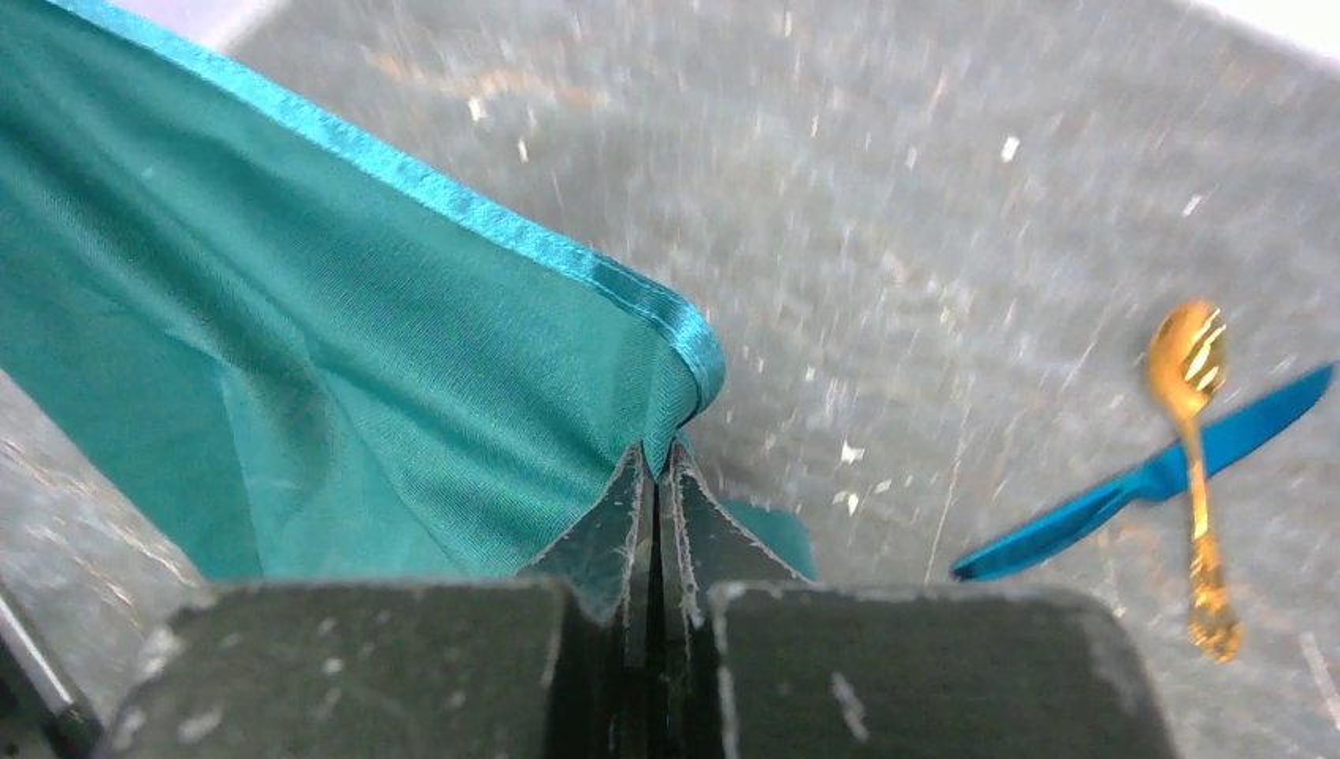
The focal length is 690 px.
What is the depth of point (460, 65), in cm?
44.7
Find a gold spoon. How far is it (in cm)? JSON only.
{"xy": [1189, 339], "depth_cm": 32.2}
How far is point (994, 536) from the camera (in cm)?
32.5
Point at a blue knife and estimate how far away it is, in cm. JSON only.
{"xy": [1234, 435], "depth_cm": 32.5}
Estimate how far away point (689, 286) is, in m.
0.381
